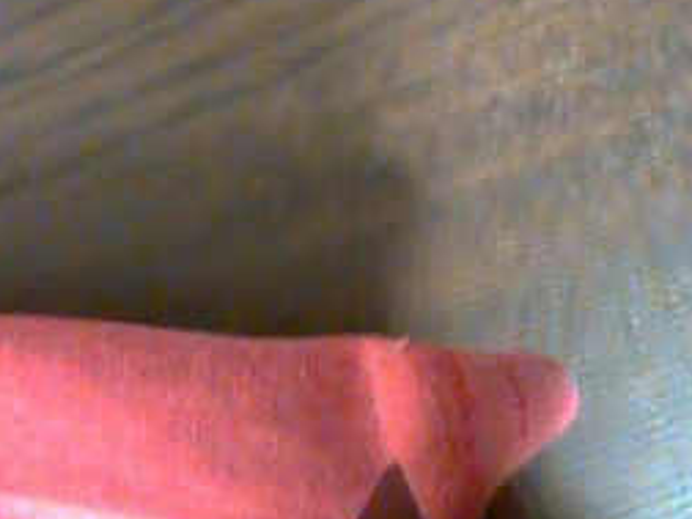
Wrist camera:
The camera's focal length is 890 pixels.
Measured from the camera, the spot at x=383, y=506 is 83 mm away.
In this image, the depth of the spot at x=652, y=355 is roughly 118 mm.
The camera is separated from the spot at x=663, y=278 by 116 mm.
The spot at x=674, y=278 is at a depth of 116 mm.
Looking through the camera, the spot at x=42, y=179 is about 128 mm away.
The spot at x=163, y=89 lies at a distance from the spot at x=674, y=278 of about 74 mm.
